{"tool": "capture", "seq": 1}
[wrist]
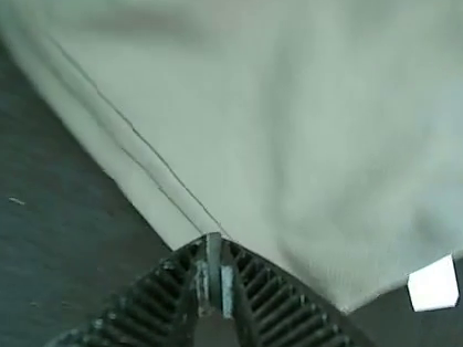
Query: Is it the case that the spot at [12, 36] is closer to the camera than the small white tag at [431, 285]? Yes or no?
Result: yes
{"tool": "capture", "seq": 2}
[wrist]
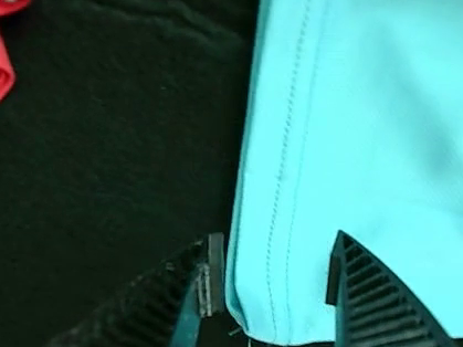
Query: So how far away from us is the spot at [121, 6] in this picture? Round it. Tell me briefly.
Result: Somewhere near 16 centimetres.
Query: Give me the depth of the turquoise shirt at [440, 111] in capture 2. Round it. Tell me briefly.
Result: Depth: 15 centimetres.
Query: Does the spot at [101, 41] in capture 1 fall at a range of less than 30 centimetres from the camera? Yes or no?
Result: yes
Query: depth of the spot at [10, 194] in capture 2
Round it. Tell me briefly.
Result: 18 centimetres, roughly.
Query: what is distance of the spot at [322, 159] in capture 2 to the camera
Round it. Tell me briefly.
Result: Maybe 15 centimetres.
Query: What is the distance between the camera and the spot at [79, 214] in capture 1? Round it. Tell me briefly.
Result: Maybe 18 centimetres.
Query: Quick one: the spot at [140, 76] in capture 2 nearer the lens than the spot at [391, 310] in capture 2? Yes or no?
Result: no
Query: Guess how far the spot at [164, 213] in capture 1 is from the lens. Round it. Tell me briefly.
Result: Estimated at 18 centimetres.
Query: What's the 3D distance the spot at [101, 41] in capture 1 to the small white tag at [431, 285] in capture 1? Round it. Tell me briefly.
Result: Approximately 15 centimetres.
